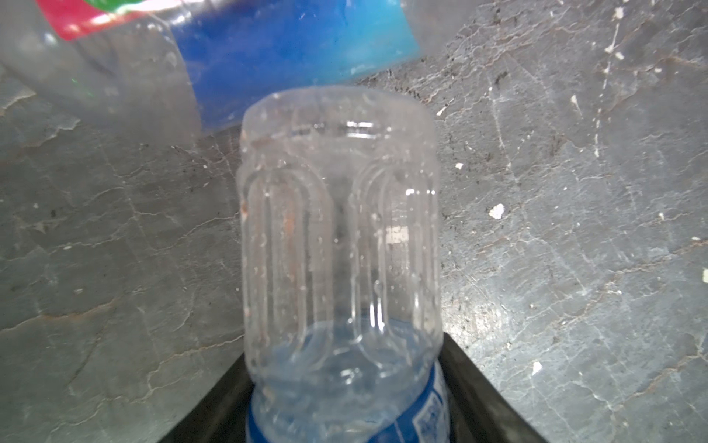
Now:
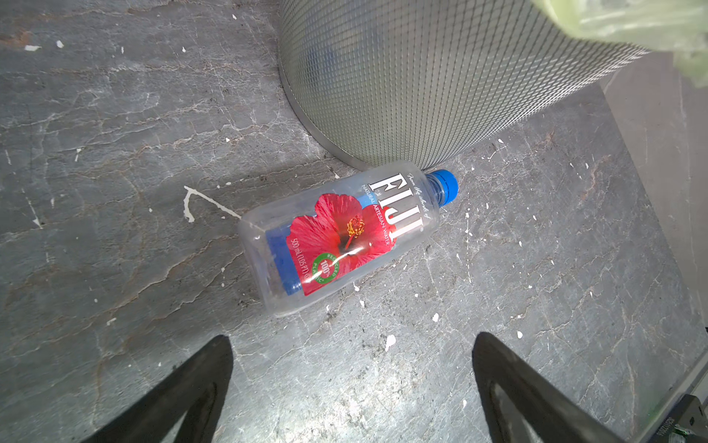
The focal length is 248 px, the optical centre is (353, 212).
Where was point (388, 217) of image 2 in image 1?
out of view
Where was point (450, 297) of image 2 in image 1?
[535, 176]
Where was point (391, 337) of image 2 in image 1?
[391, 227]
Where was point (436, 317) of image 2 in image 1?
[494, 207]
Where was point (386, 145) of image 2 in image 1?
out of view
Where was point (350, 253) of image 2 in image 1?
out of view
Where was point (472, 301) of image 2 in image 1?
[589, 188]
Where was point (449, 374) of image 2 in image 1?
[507, 310]
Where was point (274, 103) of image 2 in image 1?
out of view
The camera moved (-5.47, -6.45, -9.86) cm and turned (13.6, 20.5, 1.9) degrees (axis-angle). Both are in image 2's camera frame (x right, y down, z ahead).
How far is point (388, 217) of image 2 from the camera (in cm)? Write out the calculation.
Same point in image 1: out of view, so can't triangulate
Depth by eye ≈ 15.9 cm
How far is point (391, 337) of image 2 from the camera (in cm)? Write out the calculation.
Same point in image 1: (391, 227)
Lens distortion: small, but non-square pixels can throw off triangulation
Depth by eye ≈ 20.9 cm
